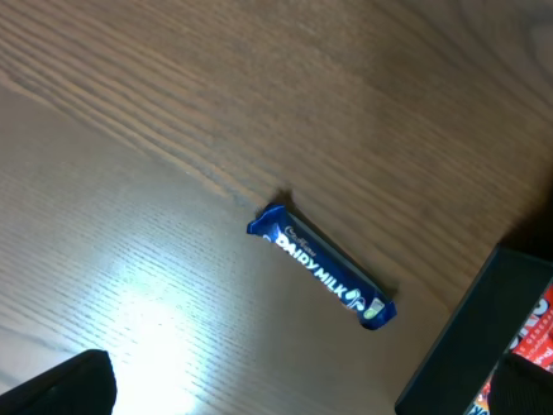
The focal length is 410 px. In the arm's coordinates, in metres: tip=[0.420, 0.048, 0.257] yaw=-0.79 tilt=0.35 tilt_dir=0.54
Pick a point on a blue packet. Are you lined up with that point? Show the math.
Blue packet: at (277, 225)
Where the gripper would land: (271, 236)
Offset right in the picture ≈ 0.004 m
Offset up in the picture ≈ 0.009 m
Picture right, in the arm's axes = (cos(yaw), sin(yaw)) = (cos(-0.79), sin(-0.79)) = (0.704, -0.710)
Picture up, in the arm's axes = (-sin(yaw), cos(yaw)) = (0.710, 0.704)
Move = offset right · picture right + offset up · picture up = 0.004 · (0.704, -0.710) + 0.009 · (0.710, 0.704) = (0.009, 0.003) m
New position = tip + move = (0.420, 0.048) + (0.009, 0.003) = (0.429, 0.051) m
Length of the move = √(0.009² + 0.003²) = 0.009 m
Lined up (within 0.02 m)? 0.009 < 0.02, so yes
